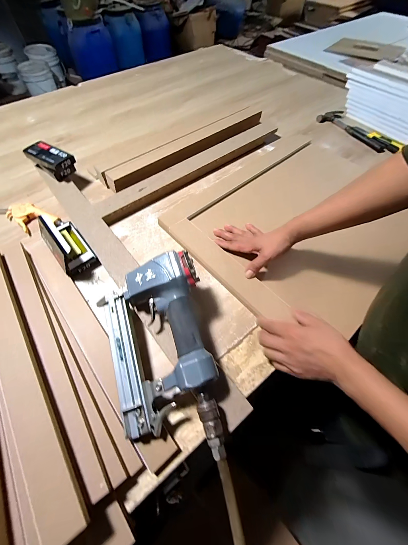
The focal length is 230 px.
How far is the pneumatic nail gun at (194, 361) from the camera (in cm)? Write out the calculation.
Edges: (172, 251), (216, 461)
True size ≈ 30.9 cm
Apparent size = √((216 - 172)² + (461 - 251)²) = 215 px
Depth = focal length × true size / apparent size = 230 × 30.9 / 215 = 33.1 cm
